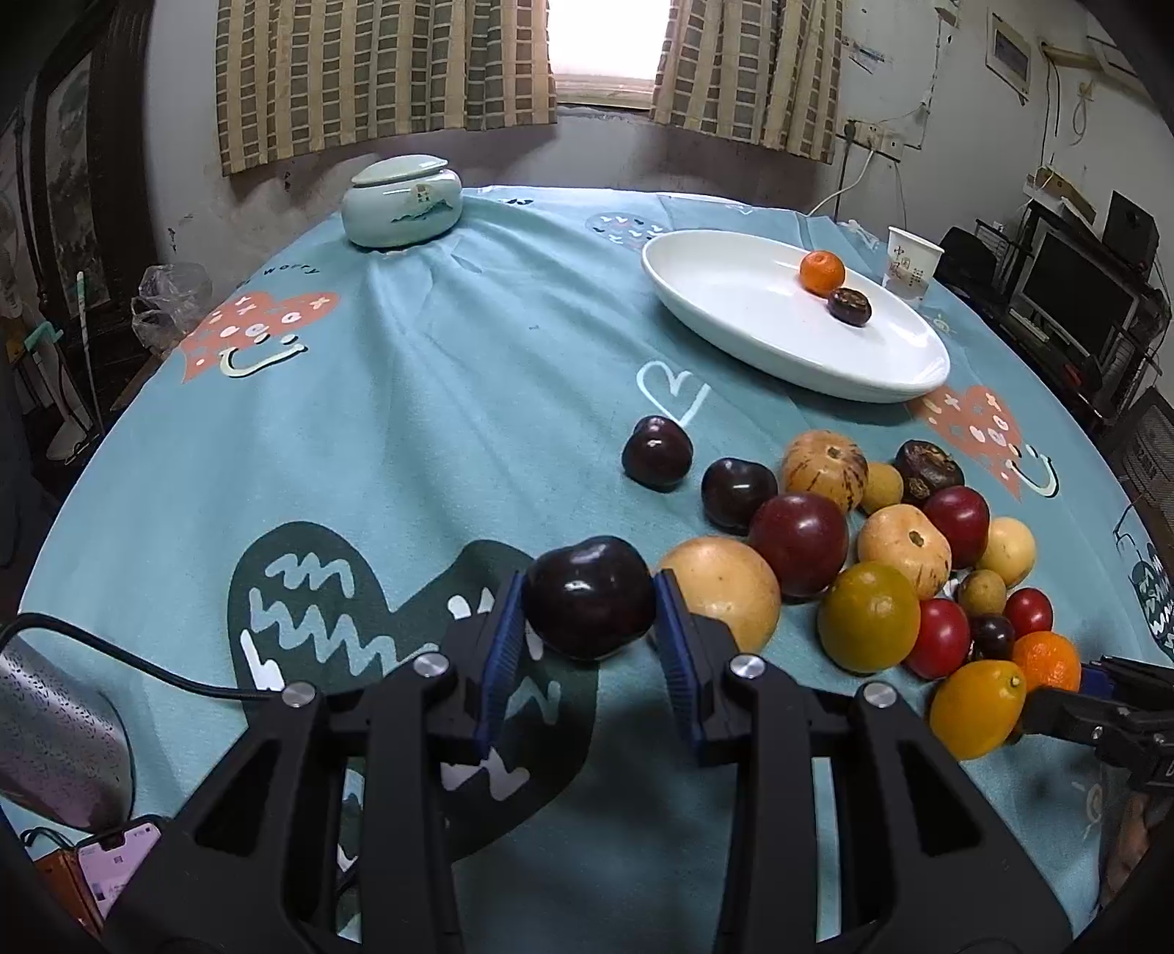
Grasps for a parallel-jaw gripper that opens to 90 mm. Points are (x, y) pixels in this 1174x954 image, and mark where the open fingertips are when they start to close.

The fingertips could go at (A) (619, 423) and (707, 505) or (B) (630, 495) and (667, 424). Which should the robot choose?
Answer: B

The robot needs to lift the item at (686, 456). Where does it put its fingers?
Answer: [[617, 494], [691, 432]]

